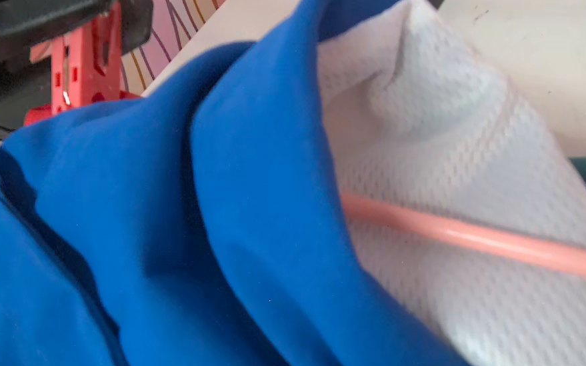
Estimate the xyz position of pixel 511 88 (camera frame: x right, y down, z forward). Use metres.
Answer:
(0.043, -0.017, 0.091)

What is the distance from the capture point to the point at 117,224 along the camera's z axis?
0.096 m

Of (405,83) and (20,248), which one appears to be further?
(20,248)

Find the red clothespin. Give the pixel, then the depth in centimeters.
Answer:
[87, 69], 16.5 centimeters

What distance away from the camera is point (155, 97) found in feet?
0.338

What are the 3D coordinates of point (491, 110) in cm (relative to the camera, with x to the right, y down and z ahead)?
(3.9, -1.3, 8.9)

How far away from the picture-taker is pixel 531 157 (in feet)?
0.271

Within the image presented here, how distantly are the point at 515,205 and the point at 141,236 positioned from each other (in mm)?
73

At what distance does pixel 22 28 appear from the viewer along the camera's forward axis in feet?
0.500

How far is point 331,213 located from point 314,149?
11 millimetres

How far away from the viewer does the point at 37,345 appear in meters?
0.114

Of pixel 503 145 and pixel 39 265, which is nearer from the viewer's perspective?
pixel 503 145

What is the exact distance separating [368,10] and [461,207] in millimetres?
43

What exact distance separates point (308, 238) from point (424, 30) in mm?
48

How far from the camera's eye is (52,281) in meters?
0.110

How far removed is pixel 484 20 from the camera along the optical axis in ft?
1.152

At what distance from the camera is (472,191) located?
0.085 m

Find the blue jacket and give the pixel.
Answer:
(220, 312)
